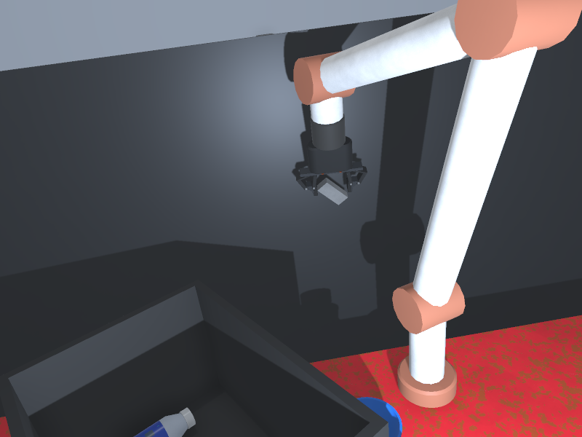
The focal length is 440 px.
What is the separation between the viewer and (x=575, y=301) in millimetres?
1117

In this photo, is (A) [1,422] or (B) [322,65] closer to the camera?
(B) [322,65]

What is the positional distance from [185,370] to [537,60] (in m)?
0.880

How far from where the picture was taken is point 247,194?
89.9 centimetres

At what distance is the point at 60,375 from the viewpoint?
609 millimetres

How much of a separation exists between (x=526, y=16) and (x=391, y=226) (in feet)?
2.065

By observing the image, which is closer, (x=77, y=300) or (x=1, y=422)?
(x=1, y=422)

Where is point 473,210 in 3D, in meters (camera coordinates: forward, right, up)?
(0.523, 0.220, 0.009)

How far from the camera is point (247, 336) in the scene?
61.3 centimetres

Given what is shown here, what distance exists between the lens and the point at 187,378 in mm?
752

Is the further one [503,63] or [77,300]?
[77,300]

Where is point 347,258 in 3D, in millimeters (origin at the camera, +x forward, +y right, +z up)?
(989, 128, -92)

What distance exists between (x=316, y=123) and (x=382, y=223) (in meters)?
0.317

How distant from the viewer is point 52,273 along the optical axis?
3.023 feet

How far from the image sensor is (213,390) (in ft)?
2.600

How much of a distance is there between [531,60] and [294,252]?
25.08 inches

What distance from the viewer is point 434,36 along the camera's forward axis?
46.0 cm

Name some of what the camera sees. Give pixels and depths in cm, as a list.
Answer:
- block (332,191): 86.6 cm
